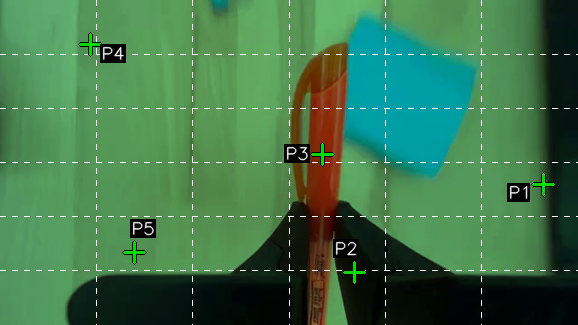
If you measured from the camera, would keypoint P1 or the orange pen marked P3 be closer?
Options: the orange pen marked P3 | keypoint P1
the orange pen marked P3
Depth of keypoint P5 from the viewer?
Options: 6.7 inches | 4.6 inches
6.7 inches
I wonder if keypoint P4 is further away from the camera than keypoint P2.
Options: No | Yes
Yes
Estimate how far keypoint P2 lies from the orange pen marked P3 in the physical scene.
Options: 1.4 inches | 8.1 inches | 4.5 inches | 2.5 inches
1.4 inches
